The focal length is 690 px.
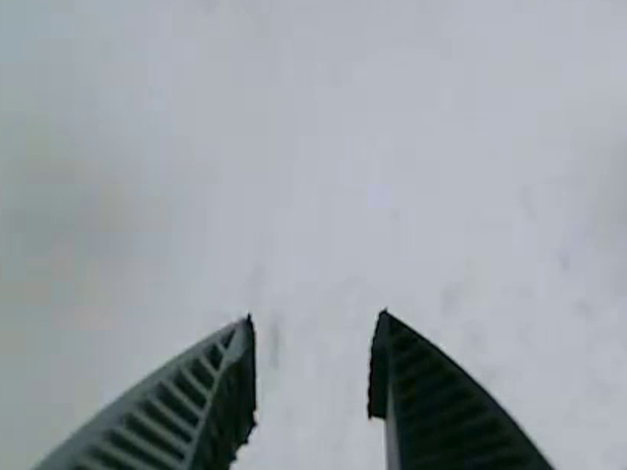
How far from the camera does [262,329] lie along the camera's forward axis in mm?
301

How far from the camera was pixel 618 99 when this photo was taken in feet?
0.984

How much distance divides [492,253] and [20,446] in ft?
0.728

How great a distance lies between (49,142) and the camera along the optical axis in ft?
1.066

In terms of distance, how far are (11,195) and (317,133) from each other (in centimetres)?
14.9

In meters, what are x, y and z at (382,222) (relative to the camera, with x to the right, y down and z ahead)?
(0.030, -0.005, 0.302)

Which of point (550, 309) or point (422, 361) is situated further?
point (550, 309)

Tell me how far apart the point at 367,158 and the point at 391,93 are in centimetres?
3.2

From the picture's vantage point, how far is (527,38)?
0.308 m

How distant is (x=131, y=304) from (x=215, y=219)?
0.054m

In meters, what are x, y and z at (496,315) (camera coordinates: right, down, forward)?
(0.075, 0.033, 0.293)

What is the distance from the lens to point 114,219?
1.036 ft

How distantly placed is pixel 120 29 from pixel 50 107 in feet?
0.167

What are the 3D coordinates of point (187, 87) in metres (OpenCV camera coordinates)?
(-0.059, -0.070, 0.321)

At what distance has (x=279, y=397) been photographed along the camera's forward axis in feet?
0.970

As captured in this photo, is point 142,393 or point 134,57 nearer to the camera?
point 142,393

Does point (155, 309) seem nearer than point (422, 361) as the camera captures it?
No

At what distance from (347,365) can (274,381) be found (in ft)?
0.104

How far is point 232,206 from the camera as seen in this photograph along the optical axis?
31.1 cm

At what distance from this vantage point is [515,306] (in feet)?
0.960

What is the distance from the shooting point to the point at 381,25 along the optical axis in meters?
0.316
